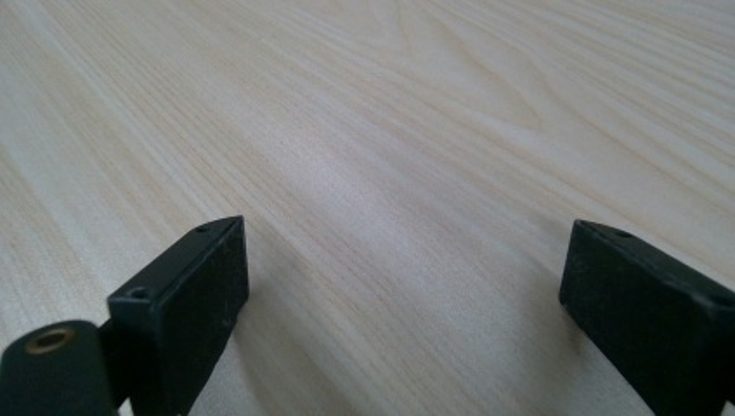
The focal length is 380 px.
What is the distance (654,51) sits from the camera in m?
0.146

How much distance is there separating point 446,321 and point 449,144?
5.7 centimetres

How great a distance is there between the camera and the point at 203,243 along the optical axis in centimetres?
7.2

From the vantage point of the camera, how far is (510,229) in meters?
0.110

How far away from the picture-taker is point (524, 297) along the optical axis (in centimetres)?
10.0

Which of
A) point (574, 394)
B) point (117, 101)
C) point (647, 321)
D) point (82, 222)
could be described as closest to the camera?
point (647, 321)

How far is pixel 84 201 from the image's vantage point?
114 mm

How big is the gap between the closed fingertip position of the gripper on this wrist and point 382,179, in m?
0.017

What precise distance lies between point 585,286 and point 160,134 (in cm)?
13.1

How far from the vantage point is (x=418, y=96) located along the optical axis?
0.135 meters

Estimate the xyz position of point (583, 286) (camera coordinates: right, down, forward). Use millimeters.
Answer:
(46, 17, 80)

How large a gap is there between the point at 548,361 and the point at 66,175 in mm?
150

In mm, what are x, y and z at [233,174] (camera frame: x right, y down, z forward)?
(-42, -11, 119)

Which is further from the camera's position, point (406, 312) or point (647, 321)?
point (406, 312)

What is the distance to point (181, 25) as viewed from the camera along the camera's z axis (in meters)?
0.154

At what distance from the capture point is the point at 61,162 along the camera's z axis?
0.121 metres

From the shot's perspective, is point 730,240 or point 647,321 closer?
point 647,321

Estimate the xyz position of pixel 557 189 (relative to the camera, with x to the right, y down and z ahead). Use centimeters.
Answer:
(5.9, -0.6, 11.6)

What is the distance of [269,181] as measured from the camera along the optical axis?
0.118 metres

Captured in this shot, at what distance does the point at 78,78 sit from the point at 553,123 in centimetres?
17.3

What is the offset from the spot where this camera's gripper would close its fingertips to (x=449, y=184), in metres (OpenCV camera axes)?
(0.017, -0.014, 0.005)

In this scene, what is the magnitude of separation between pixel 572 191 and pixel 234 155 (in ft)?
0.352

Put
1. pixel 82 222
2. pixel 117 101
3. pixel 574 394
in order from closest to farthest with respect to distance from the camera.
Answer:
1. pixel 574 394
2. pixel 82 222
3. pixel 117 101

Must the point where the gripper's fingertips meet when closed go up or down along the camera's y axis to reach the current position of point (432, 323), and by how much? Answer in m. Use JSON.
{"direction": "down", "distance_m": 0.023}

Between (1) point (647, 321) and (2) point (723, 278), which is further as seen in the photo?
(2) point (723, 278)

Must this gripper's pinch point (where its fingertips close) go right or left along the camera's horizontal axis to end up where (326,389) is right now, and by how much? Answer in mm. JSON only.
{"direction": "left", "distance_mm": 18}

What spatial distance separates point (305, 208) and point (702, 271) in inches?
4.45
